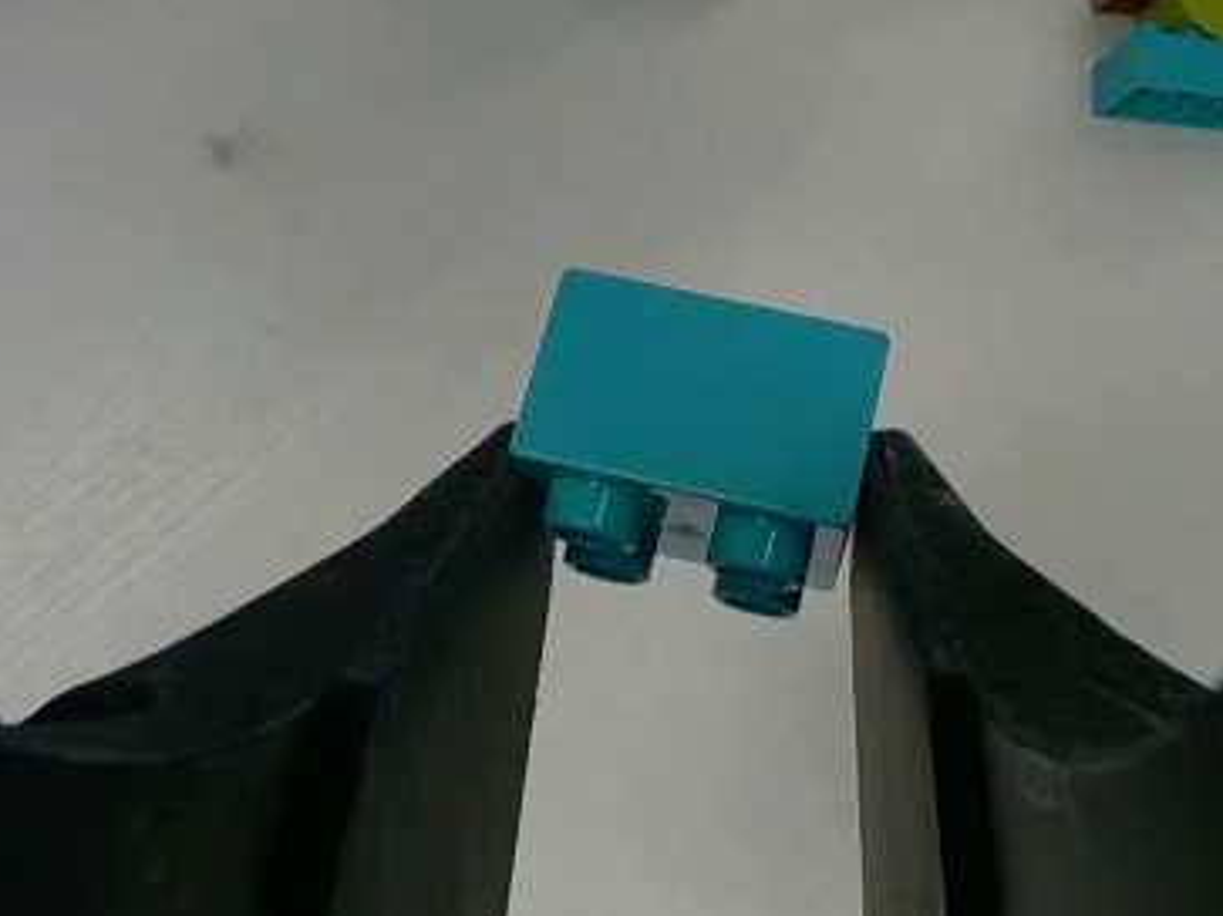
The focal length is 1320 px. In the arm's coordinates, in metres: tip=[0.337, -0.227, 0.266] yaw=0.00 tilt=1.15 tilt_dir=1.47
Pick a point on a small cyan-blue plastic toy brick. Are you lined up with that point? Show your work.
Small cyan-blue plastic toy brick: at (695, 426)
Where the gripper would land, going straight down: (688, 459)
Gap right in the picture ≈ -0.005 m
Gap up in the picture ≈ -0.001 m
Picture right, in the arm's axes = (cos(yaw), sin(yaw)) = (cos(0.00), sin(0.00)) = (1.000, 0.000)
Picture up, in the arm's axes = (-sin(yaw), cos(yaw)) = (0.000, 1.000)
Move = gap right × picture right + gap up × picture up = -0.005 × (1.000, 0.000) + (-0.001) × (0.000, 1.000) = (-0.005, -0.001) m
Goal = tip + move = (0.337, -0.227) + (-0.005, -0.001) = (0.332, -0.228) m
Distance to move = √((-0.005)² + (-0.001)²) = 0.005 m
Lined up (within 0.02 m)? 0.005 < 0.02, so yes
